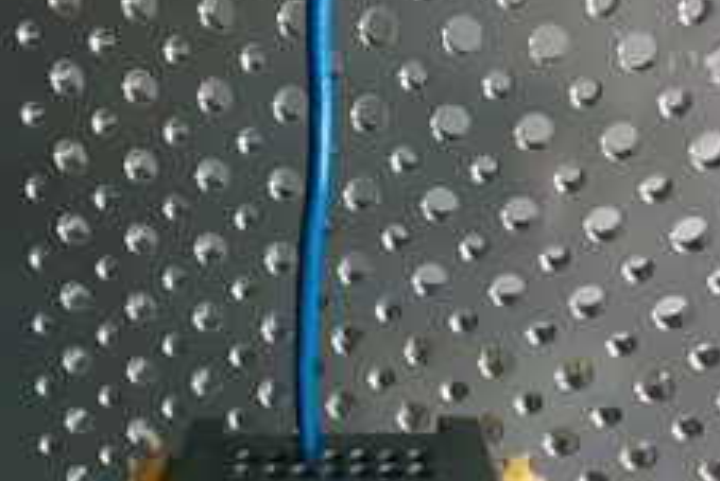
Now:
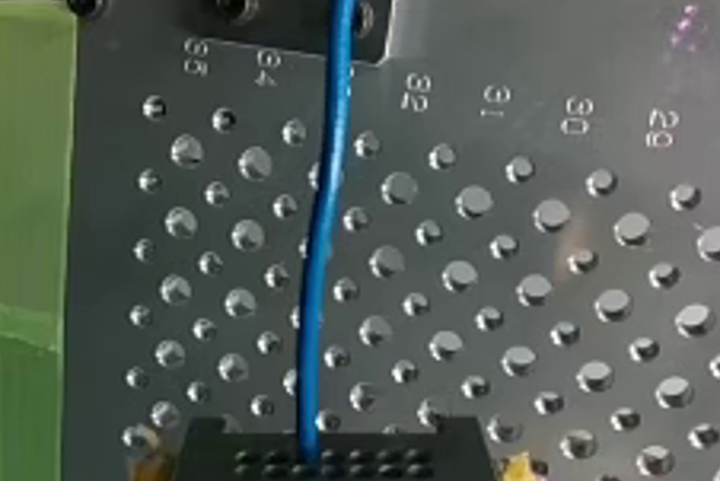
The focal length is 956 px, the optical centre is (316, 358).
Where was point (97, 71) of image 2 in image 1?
out of view
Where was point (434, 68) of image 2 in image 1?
out of view
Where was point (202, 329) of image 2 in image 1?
[104, 199]
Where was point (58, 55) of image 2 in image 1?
out of view
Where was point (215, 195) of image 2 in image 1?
[101, 46]
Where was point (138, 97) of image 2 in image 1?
out of view
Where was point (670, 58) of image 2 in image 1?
out of view
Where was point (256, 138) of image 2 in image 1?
out of view
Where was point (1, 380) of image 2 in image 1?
out of view
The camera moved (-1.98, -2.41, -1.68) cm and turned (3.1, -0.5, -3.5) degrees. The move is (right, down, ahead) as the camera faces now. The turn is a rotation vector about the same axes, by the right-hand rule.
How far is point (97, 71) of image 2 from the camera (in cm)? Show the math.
In image 1: out of view, so can't triangulate
Depth by eye ~ 26.3 cm
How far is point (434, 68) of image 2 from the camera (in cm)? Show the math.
In image 1: out of view, so can't triangulate
Depth by eye ~ 24.1 cm
